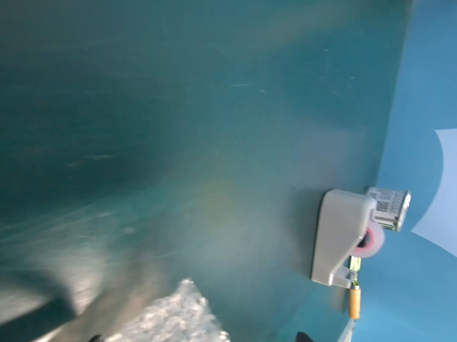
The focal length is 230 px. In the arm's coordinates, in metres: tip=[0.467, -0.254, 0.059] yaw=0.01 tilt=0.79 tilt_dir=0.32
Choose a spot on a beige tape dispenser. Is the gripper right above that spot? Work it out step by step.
Beige tape dispenser: pixel (337, 234)
Spot straight below the gripper: (147, 280)
Error right in the picture ≈ 0.243 m
Error up in the picture ≈ -0.039 m (measured in the arm's xy plane; from this camera angle, the point appears above the landing spot)
Picture right, in the arm's axes = (cos(yaw), sin(yaw)) = (cos(0.01), sin(0.01)) = (1.000, 0.010)
Picture up, in the arm's axes = (-sin(yaw), cos(yaw)) = (-0.010, 1.000)
Move = error right * picture right + error up * picture up = 0.243 * (1.000, 0.010) + (-0.039) * (-0.010, 1.000) = (0.243, -0.037) m
New position = tip + move = (0.467, -0.254) + (0.243, -0.037) = (0.710, -0.291) m
Length of the move = sqrt(0.243^2 + (-0.037)^2) = 0.246 m
Lined up (within 0.02 m)? 0.246 >= 0.02, so no
